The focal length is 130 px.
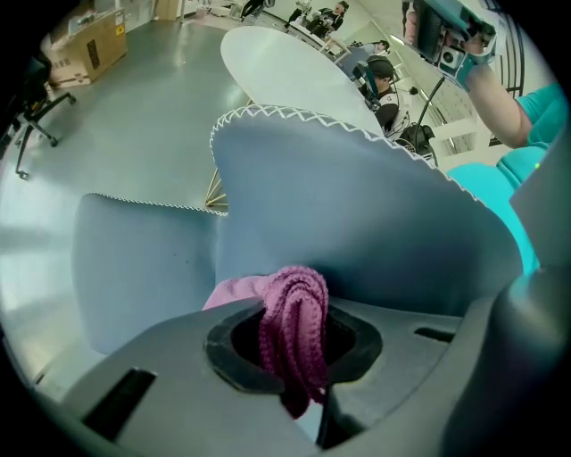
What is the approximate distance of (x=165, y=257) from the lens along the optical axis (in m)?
0.216

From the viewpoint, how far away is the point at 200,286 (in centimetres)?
24.6

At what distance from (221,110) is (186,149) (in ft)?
1.402

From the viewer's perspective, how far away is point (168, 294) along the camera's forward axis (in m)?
0.209

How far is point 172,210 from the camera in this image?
232 millimetres

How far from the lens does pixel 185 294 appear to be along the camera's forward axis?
227 millimetres

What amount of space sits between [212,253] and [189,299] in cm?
11.5

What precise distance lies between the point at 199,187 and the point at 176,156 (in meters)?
0.239

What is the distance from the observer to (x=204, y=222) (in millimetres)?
265

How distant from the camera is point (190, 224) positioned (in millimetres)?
249

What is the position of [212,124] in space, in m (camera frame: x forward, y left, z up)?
(0.693, 0.496, 0.685)

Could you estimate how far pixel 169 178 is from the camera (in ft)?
1.844

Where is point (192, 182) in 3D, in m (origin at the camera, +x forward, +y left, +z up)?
(0.630, 0.525, 0.251)

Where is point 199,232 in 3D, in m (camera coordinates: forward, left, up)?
(0.257, 0.188, -0.009)

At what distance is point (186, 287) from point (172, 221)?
14.1 centimetres

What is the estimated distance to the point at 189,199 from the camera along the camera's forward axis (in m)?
0.620

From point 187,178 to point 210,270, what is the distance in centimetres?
63.8

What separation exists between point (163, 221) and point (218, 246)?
5.05 inches
